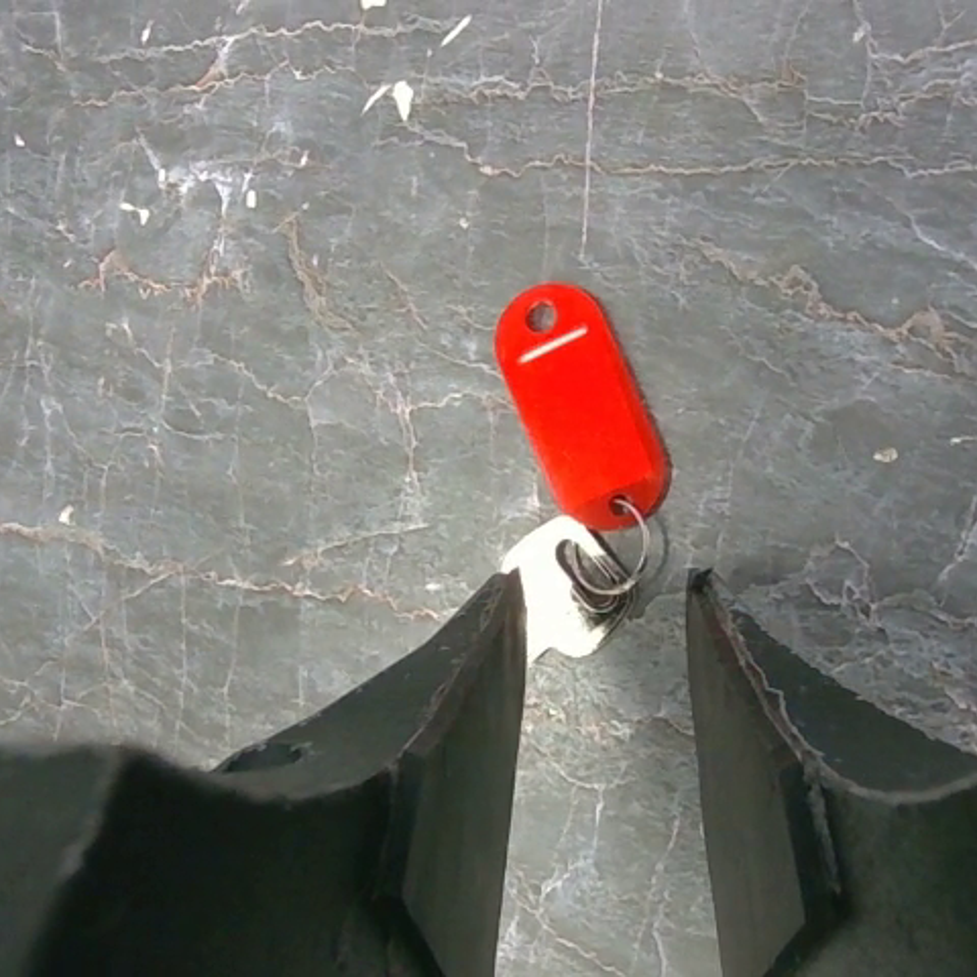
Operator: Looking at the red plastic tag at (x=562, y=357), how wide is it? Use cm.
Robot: 2.2
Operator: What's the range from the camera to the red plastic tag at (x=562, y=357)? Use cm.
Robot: 16.5
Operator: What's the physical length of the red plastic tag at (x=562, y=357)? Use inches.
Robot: 1.9
